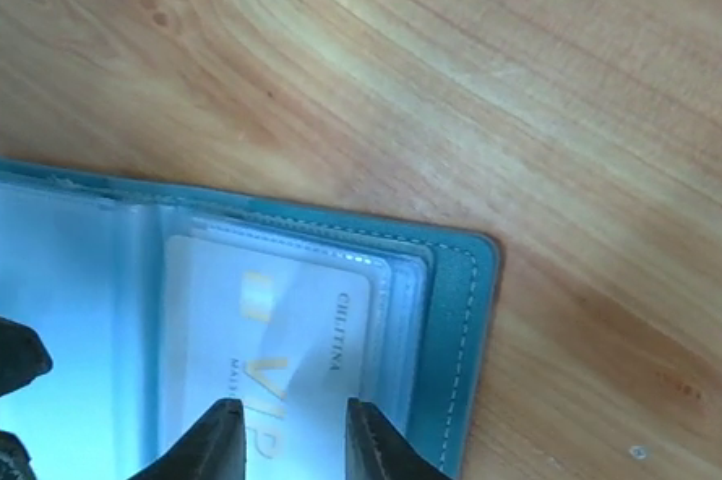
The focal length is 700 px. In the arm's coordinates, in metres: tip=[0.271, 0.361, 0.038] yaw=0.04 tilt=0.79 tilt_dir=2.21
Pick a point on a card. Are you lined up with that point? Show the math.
Card: pixel (263, 312)
Where the gripper would land if lowered vertically: (298, 401)
Offset right in the image: about -0.008 m
Offset up in the image: about 0.020 m
Image right, in the arm's axes = (cos(yaw), sin(yaw)) = (cos(0.04), sin(0.04)) = (0.999, 0.040)
Image up, in the arm's axes = (-sin(yaw), cos(yaw)) = (-0.040, 0.999)
Move = offset right * image right + offset up * image up = -0.008 * (0.999, 0.040) + 0.020 * (-0.040, 0.999) = (-0.009, 0.020) m
New position = tip + move = (0.271, 0.361) + (-0.009, 0.020) = (0.262, 0.381) m
Distance to move = sqrt((-0.009)^2 + 0.020^2) = 0.022 m
Lined up (within 0.02 m)? 0.022 >= 0.02, so no
